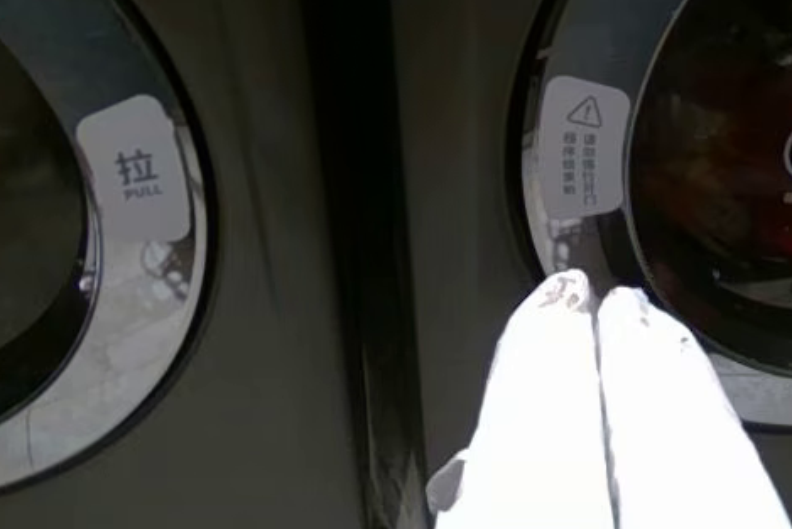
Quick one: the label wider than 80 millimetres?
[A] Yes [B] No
[B]
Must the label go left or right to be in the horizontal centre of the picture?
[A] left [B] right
[B]
